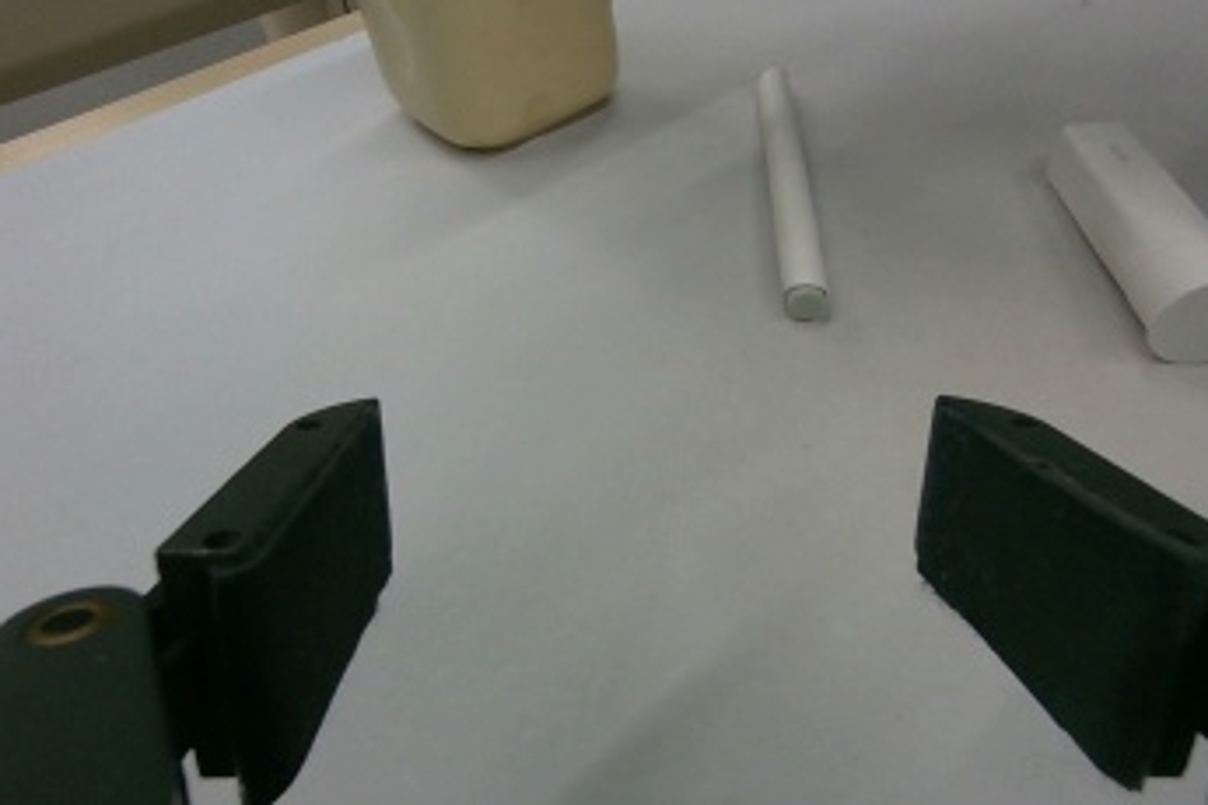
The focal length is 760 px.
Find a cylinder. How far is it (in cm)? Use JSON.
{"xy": [1164, 236], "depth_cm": 19.7}
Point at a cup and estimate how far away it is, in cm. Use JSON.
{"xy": [495, 47], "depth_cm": 27.4}
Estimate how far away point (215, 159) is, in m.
0.33
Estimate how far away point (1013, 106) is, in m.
0.29
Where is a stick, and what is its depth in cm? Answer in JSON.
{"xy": [786, 187], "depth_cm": 25.6}
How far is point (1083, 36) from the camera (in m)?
0.33
